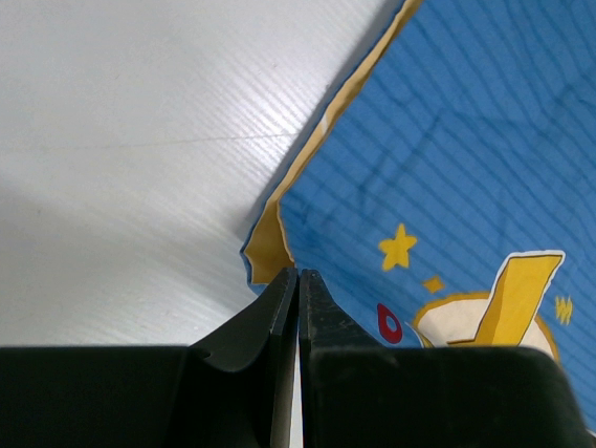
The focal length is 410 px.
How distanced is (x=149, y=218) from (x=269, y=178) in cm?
5.5

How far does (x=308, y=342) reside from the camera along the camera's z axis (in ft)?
0.263

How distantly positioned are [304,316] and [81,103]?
0.399 ft

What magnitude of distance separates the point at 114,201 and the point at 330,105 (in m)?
0.105

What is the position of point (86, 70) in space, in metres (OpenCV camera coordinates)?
(-0.078, -0.057, 0.155)

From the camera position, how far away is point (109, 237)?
0.169 meters

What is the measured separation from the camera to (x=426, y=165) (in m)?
0.225

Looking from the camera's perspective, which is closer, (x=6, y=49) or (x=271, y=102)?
(x=6, y=49)

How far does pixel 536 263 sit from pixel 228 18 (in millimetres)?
253

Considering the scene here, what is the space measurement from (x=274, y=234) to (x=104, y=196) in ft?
0.244

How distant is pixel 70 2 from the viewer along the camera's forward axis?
0.489 feet

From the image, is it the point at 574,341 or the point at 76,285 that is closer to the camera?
the point at 76,285

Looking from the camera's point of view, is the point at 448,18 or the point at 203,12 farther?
the point at 448,18

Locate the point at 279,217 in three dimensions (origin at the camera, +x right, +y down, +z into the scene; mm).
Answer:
(-9, -3, 194)

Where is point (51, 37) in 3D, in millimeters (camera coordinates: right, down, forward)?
(-87, -66, 149)

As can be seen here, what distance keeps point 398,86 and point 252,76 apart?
0.244 ft

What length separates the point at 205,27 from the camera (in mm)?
168

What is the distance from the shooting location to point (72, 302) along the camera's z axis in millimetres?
168

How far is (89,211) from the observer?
0.164 m

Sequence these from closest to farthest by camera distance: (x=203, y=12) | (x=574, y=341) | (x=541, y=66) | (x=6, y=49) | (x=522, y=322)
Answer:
(x=6, y=49) < (x=203, y=12) < (x=541, y=66) < (x=522, y=322) < (x=574, y=341)

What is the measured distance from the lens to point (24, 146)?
0.152m

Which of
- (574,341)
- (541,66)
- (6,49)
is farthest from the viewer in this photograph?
(574,341)

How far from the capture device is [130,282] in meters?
0.175
